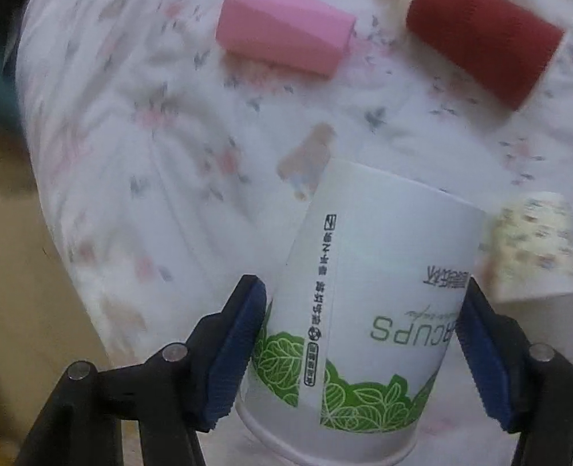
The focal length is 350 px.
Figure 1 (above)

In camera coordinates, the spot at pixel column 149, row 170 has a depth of 26.4 centimeters.
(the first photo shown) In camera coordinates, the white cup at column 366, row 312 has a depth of 8.1 centimeters.
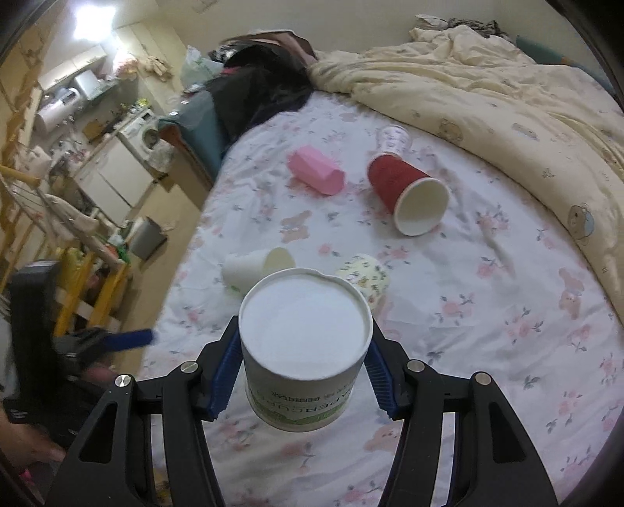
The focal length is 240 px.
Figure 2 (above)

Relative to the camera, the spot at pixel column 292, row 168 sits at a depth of 41.9 centimeters.
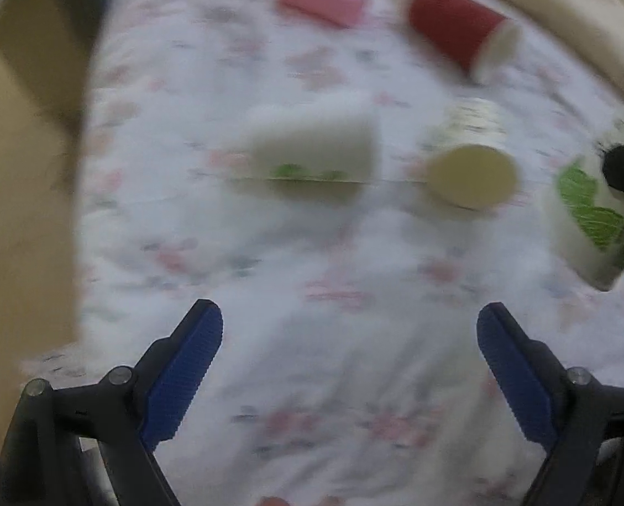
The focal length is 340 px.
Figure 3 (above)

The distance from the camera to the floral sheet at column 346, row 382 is 21.0 centimeters.
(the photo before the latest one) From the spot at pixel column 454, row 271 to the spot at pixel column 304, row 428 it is 24.6 centimeters.
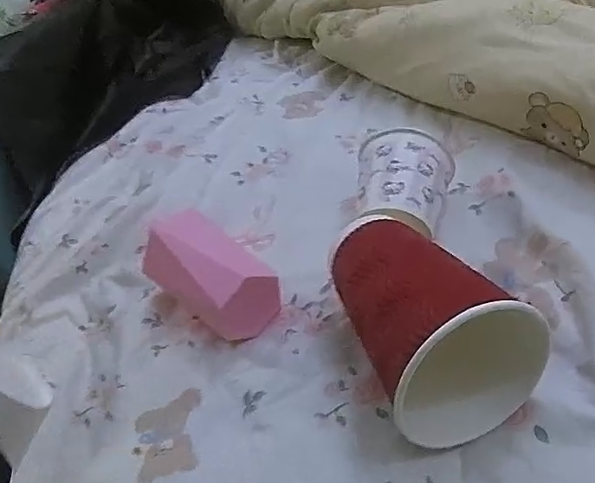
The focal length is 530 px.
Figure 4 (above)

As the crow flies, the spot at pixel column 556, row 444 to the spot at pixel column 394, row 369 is 9.6 centimeters.
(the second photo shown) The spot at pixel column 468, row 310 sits 21.7 centimeters from the camera.
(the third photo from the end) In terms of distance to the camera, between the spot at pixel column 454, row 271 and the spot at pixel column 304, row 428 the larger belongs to the spot at pixel column 454, row 271.
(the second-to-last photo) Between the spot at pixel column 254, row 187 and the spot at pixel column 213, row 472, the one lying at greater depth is the spot at pixel column 254, row 187.
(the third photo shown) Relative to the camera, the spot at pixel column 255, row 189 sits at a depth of 24.8 centimeters.
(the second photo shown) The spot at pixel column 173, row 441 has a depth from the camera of 4.2 centimeters.
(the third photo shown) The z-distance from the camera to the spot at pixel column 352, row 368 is 21.3 centimeters.
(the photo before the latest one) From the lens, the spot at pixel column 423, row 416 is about 20.2 centimeters away.
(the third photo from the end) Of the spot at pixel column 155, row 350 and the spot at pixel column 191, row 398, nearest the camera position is the spot at pixel column 191, row 398.
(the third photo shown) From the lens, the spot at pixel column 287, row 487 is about 18.4 centimeters away.
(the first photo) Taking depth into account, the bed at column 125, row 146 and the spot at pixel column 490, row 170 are 29.5 centimeters apart.
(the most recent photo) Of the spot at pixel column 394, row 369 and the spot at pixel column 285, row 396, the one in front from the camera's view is the spot at pixel column 394, row 369.
